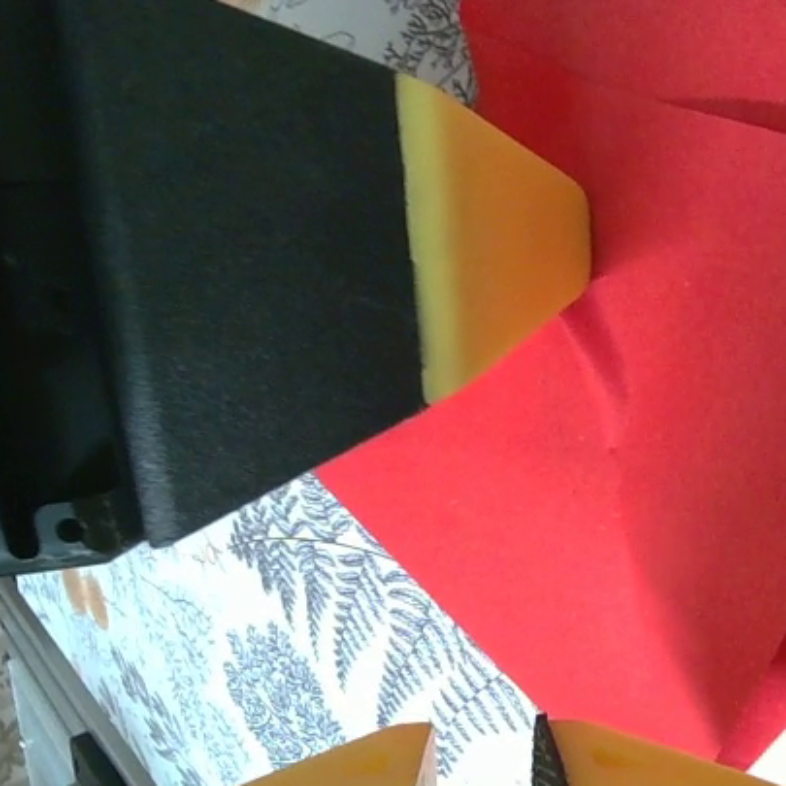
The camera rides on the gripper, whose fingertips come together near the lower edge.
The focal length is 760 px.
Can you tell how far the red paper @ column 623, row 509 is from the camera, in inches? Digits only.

4.7

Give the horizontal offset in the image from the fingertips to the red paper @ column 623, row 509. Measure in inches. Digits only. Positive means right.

0.8

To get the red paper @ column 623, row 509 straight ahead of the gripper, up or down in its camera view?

up

